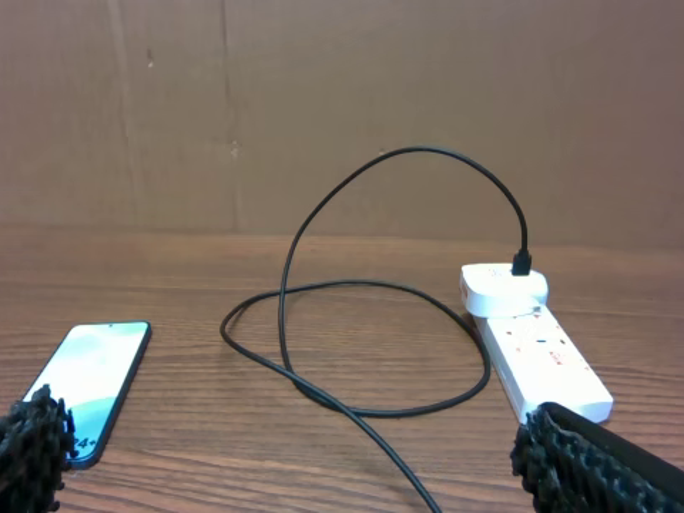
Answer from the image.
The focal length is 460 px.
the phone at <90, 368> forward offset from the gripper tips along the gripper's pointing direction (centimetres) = 23.1
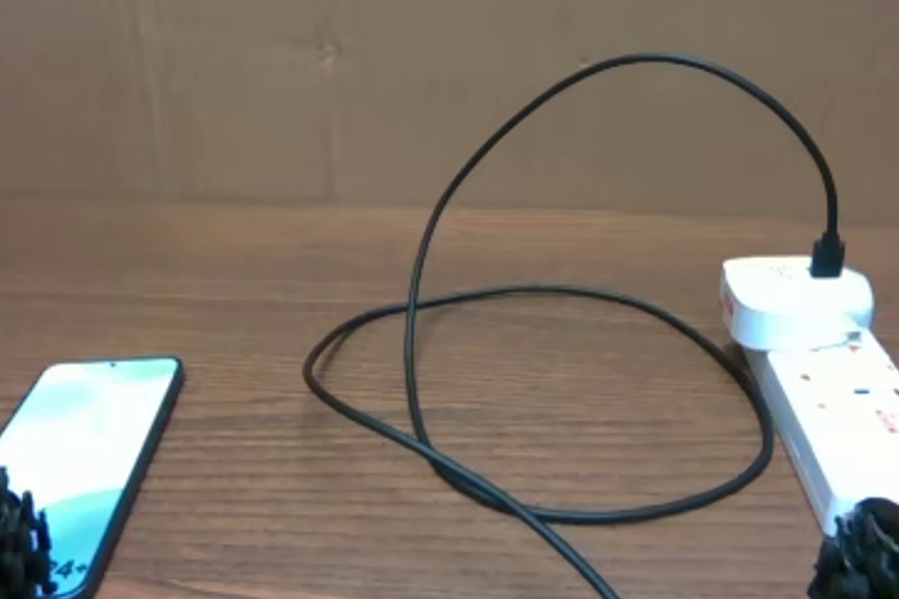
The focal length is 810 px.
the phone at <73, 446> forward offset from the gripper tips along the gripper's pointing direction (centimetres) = 22.7
